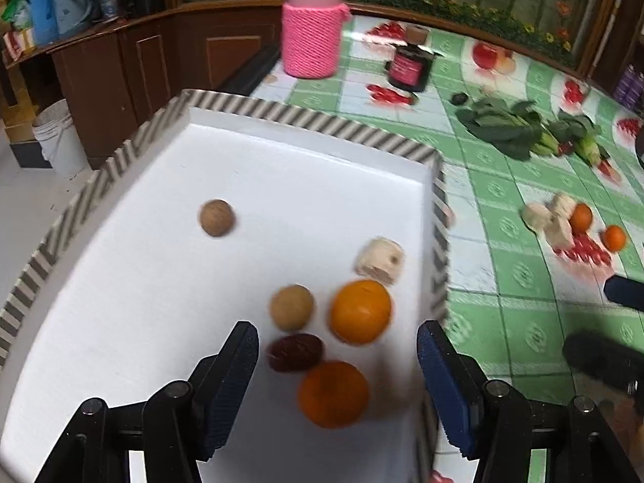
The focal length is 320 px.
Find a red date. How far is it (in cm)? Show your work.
Pixel: (295, 352)
Endpoints: (267, 354), (324, 352)
Size in pixels = √((324 − 267)² + (354 − 352)²) = 57 px
Real size ≈ 2.8 cm
Distance from the camera = focal length × real size ÷ size in pixels = 320 × 2.8 ÷ 57 = 15.7 cm
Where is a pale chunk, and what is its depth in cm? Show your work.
Pixel: (381, 259)
Endpoints: (359, 251), (402, 269)
Size in pixels = √((402 − 359)² + (269 − 251)²) = 47 px
Real size ≈ 2.7 cm
Distance from the camera = focal length × real size ÷ size in pixels = 320 × 2.7 ÷ 47 = 18.4 cm
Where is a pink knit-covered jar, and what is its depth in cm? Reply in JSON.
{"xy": [313, 32], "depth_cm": 31.8}
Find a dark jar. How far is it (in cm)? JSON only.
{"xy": [409, 67], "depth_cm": 35.8}
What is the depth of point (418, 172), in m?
0.249
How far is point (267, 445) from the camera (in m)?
0.124
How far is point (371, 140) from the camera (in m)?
0.240
